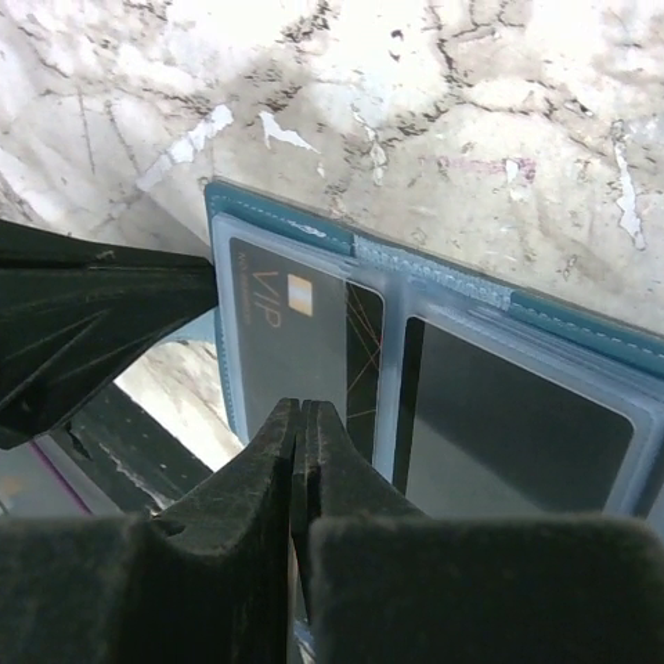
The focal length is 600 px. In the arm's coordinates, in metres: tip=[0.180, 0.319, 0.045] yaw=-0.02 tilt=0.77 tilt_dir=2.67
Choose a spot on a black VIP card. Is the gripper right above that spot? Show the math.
Black VIP card: pixel (309, 317)
Where the gripper would land: (364, 367)
Error right in the picture ≈ -0.020 m
Error up in the picture ≈ 0.009 m
Picture right, in the arm's axes = (cos(yaw), sin(yaw)) = (cos(-0.02), sin(-0.02)) = (1.000, -0.020)
Picture up, in the arm's axes = (-sin(yaw), cos(yaw)) = (0.020, 1.000)
Move = error right × picture right + error up × picture up = -0.020 × (1.000, -0.020) + 0.009 × (0.020, 1.000) = (-0.020, 0.009) m
Goal = tip + move = (0.180, 0.319) + (-0.020, 0.009) = (0.160, 0.328) m
Length of the move = √((-0.020)² + 0.009²) = 0.022 m
Lined up (within 0.02 m)? 0.022 ≥ 0.02, so no
